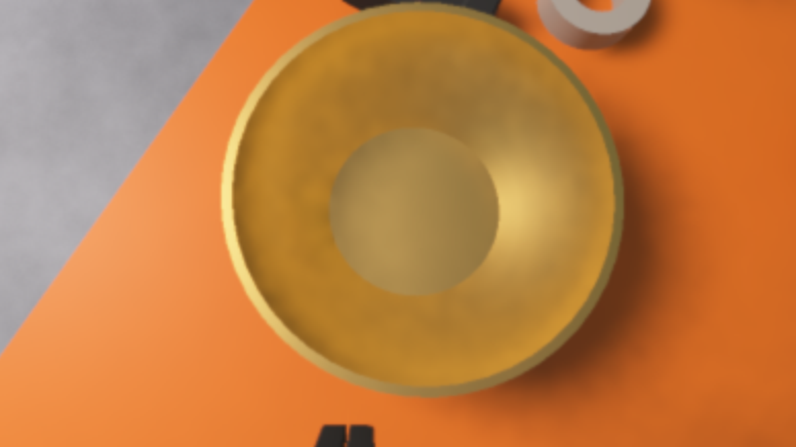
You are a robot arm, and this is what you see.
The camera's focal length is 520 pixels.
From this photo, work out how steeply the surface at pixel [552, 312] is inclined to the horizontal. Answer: 67°.
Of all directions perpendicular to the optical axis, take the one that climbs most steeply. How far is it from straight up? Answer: 81°.
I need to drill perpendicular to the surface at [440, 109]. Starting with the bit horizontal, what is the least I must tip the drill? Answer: 45°.
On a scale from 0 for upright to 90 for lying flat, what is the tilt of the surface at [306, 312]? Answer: 30°.
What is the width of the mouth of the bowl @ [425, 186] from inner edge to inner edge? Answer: 163 mm.
